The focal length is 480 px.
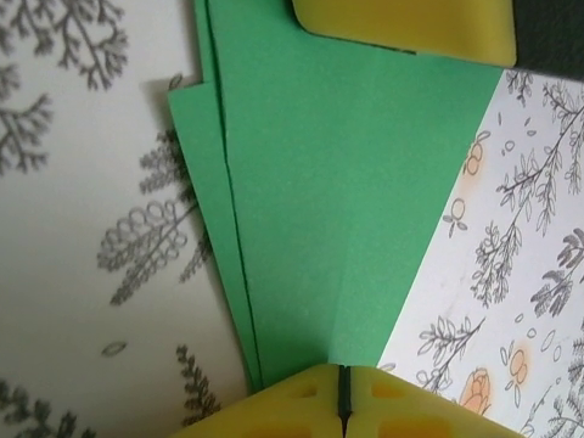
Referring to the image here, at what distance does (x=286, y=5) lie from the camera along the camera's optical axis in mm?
80

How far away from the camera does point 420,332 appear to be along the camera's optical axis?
11.4 cm

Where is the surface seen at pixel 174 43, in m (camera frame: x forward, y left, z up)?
(0.071, 0.017, 0.026)

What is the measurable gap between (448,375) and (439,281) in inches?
1.06

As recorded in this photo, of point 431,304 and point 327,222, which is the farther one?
point 431,304

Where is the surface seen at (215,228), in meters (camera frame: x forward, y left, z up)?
(0.076, 0.012, -0.001)

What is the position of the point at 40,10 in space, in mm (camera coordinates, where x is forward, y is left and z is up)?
(61, 31, 26)

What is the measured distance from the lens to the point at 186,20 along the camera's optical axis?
2.83 inches

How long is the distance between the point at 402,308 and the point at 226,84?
64 millimetres

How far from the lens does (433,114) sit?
0.350 feet

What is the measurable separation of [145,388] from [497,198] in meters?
0.10

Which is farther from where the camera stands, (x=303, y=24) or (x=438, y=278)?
(x=438, y=278)

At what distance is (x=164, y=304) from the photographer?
2.91 inches

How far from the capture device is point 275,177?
81 millimetres

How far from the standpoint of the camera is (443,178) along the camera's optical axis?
113 mm

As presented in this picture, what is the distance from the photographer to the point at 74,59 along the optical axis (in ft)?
0.21

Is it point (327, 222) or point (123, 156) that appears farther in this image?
point (327, 222)

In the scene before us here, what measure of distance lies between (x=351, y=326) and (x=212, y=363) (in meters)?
0.03

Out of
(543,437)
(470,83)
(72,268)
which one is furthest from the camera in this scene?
(543,437)

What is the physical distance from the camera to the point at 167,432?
76mm

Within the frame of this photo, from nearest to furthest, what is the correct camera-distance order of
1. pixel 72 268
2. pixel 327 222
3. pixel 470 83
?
1. pixel 72 268
2. pixel 327 222
3. pixel 470 83

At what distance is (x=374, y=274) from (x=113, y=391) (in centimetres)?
5.4
